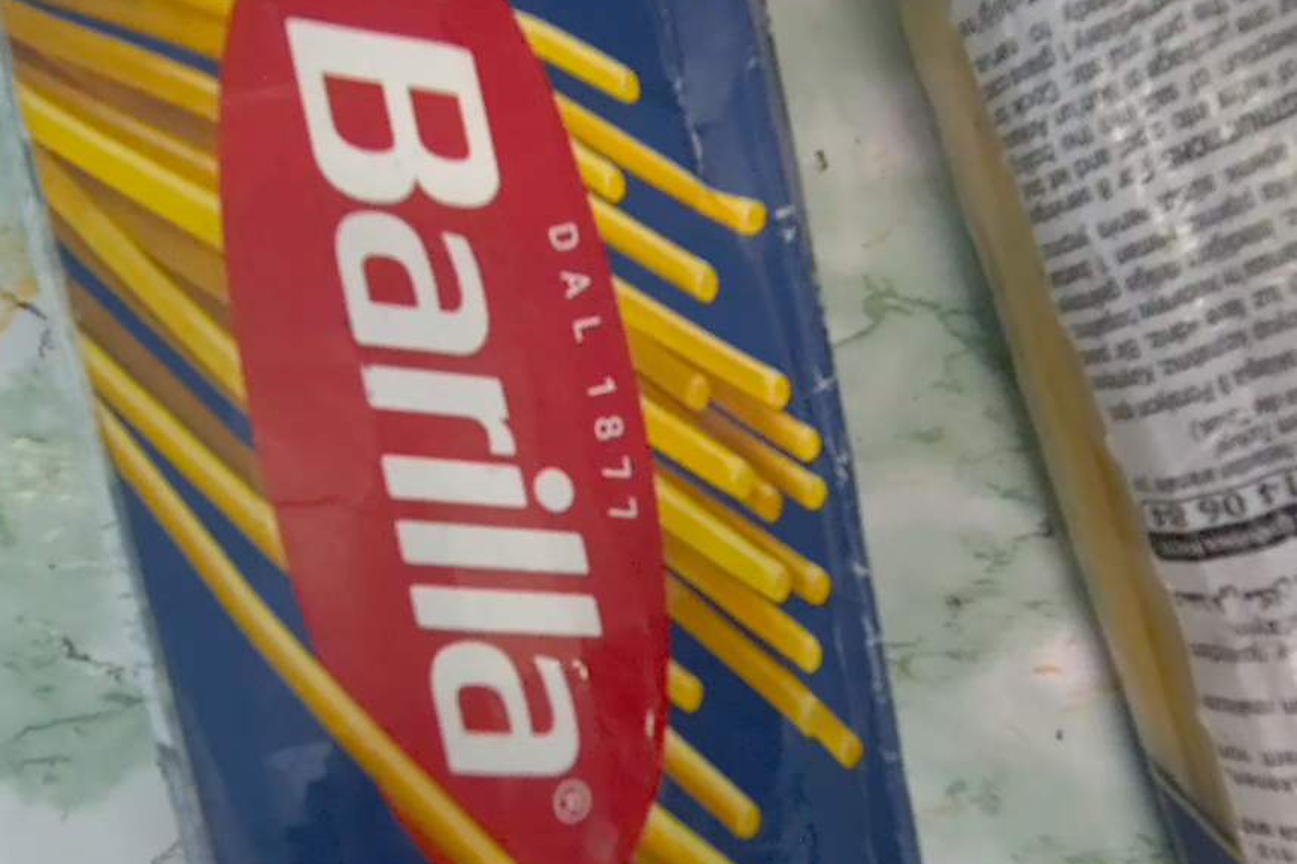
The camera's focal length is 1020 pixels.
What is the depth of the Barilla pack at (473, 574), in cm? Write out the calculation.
Actual span: about 6.6 cm
Edge pixels: (156, 638), (851, 500)
Span in pixels = sqrt((851 - 156)^2 + (638 - 500)^2) = 709 px
Depth = focal length * actual span / span in pixels = 1020 * 6.6 / 709 = 9.5 cm
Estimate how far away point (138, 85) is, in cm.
8.6
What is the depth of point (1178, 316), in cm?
10.5
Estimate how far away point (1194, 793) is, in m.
0.12
